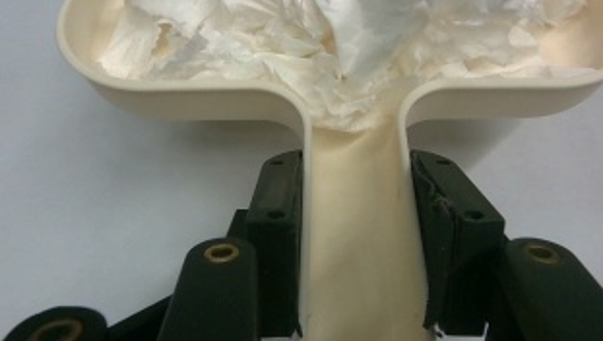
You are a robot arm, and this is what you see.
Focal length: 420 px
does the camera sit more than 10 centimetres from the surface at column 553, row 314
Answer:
No
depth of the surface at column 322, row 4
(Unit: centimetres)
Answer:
11.4 centimetres
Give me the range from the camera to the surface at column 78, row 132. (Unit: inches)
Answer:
7.2 inches
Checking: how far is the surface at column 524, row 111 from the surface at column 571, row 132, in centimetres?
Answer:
8.4 centimetres
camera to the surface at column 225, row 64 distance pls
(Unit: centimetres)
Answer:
10.9 centimetres
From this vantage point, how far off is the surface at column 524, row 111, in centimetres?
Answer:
10.8 centimetres
